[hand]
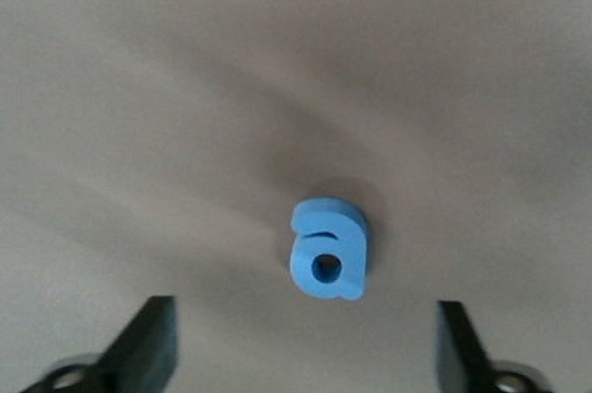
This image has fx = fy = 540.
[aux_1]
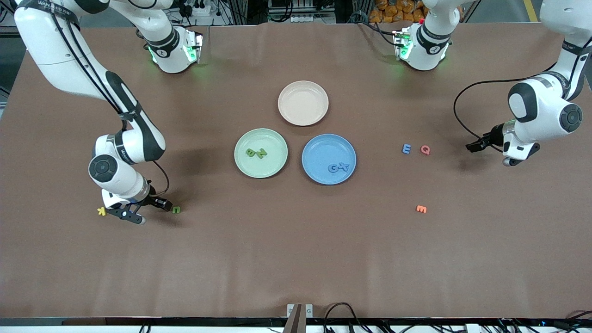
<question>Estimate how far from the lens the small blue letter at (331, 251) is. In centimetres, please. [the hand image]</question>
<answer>16.8</answer>
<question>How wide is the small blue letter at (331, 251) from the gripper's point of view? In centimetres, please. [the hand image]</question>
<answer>2.3</answer>
